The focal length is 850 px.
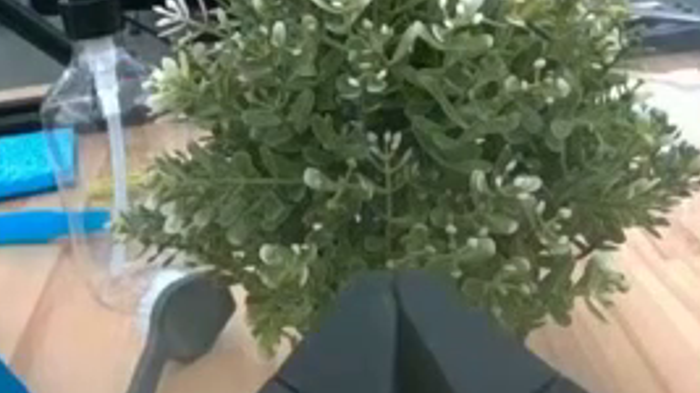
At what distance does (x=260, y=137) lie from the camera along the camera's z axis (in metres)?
0.233

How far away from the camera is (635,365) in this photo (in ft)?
1.245

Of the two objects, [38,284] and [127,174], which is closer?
[127,174]

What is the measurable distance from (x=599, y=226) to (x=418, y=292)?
0.153m

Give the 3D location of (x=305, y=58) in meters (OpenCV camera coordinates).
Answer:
(-0.012, -0.037, 0.228)

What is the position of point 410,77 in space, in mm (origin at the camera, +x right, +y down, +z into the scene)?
(16, -31, 223)

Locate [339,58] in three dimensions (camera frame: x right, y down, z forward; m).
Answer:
(-0.003, -0.037, 0.229)

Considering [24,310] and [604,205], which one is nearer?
[604,205]

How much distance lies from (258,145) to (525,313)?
8.7 centimetres

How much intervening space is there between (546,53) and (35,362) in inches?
12.31

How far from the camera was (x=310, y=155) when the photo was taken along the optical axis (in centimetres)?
23.2

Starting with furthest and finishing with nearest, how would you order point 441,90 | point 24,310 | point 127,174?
point 24,310
point 127,174
point 441,90

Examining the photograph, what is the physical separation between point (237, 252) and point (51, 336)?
9.95 inches

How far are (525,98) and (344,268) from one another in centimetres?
6.6

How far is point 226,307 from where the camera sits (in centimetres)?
42.8

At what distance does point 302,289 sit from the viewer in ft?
0.743

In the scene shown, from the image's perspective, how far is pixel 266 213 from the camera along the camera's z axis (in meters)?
0.233

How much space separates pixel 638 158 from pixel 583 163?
0.058 ft

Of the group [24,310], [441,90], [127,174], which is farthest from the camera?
[24,310]

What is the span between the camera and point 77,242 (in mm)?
461

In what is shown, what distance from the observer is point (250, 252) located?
23.5cm

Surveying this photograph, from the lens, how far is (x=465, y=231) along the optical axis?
22.9cm

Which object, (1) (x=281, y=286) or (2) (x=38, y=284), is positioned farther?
(2) (x=38, y=284)
